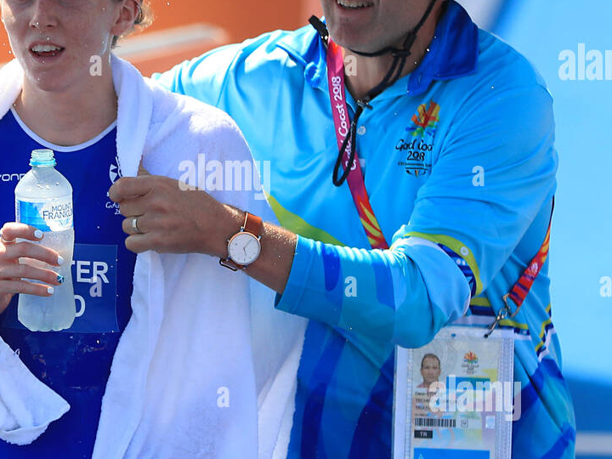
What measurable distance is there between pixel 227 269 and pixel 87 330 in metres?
0.37

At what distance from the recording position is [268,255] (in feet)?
14.5

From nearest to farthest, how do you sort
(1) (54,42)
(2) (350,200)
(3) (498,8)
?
(1) (54,42)
(2) (350,200)
(3) (498,8)

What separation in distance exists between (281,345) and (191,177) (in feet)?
2.44

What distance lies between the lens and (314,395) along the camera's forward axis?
5198 mm

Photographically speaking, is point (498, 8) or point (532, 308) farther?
point (498, 8)

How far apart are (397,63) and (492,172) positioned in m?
0.38

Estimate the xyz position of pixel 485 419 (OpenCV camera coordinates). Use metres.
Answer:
(0.41, 0.43, 5.03)

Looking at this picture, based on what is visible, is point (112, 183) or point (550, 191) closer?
point (112, 183)

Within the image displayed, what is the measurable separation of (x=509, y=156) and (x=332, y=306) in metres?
0.63

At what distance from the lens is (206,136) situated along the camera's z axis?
14.8ft

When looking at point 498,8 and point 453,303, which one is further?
point 498,8

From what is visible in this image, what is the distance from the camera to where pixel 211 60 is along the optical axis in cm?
556

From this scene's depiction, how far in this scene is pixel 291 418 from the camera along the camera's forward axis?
17.1 feet

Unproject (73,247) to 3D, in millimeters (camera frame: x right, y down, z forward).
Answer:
(-454, 36, 4272)

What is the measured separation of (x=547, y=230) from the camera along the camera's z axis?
5275 mm

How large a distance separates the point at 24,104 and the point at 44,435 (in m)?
0.67

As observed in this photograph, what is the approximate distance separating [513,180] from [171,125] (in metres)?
0.83

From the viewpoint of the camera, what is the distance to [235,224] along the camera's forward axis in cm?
435

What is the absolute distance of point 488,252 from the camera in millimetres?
4760

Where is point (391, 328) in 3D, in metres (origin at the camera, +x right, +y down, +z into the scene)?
(0.18, 0.21, 4.56)

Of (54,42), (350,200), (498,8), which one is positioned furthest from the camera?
(498,8)

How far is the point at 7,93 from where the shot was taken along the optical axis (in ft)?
14.3
